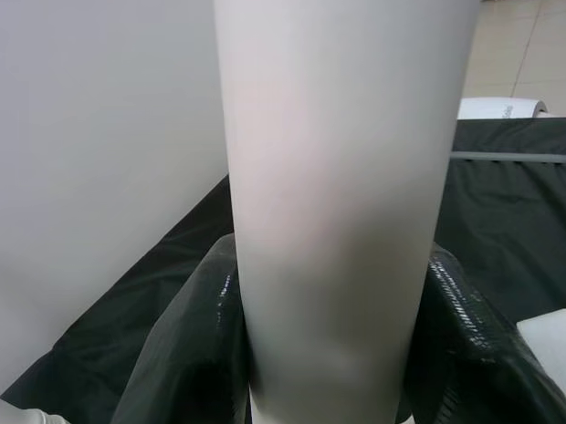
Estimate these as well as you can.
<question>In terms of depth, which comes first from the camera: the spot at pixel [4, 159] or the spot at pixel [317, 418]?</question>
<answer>the spot at pixel [317, 418]</answer>
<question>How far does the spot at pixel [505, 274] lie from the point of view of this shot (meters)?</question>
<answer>0.398 m</answer>
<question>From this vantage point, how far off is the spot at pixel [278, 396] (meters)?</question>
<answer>0.067 m</answer>
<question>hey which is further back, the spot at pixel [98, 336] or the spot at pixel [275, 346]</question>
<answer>the spot at pixel [98, 336]</answer>
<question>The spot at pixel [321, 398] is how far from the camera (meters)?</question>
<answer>0.065 m</answer>
